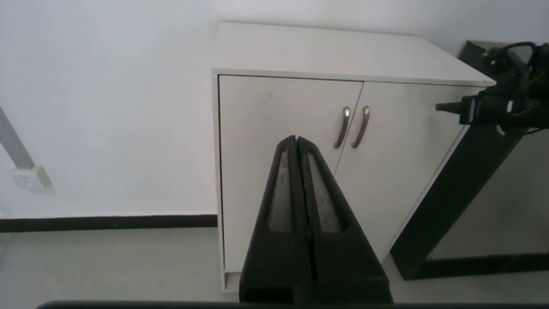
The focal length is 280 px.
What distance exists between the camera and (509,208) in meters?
0.602

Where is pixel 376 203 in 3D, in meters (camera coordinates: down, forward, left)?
(0.088, 0.527, -0.193)

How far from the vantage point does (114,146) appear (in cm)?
62.1

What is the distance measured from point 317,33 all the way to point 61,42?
445 mm

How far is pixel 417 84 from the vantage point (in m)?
0.374

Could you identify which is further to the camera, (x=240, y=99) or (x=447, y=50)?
(x=447, y=50)

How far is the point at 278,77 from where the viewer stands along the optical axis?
0.336 metres

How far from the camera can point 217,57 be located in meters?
0.343

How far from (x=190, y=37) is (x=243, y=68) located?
24.3 centimetres

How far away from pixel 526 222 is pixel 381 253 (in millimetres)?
349

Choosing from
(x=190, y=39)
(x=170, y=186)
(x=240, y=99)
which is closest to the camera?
(x=240, y=99)

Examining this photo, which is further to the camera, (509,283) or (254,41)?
(509,283)

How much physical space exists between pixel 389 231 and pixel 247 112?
0.424 m

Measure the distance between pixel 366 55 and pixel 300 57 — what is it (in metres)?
0.110

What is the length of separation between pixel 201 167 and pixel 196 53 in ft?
0.903

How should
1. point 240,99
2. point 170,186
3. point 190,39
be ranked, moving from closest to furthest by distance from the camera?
1. point 240,99
2. point 190,39
3. point 170,186

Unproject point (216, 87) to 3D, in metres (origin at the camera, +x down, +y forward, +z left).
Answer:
(-0.082, 0.333, 0.067)

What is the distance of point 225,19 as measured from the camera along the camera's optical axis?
1.617ft

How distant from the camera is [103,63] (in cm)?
51.3

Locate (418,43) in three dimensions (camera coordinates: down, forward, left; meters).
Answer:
(-0.206, 0.510, -0.263)

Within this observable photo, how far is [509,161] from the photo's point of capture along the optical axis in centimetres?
50.1

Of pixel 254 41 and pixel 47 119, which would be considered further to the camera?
pixel 47 119

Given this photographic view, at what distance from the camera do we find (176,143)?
635mm
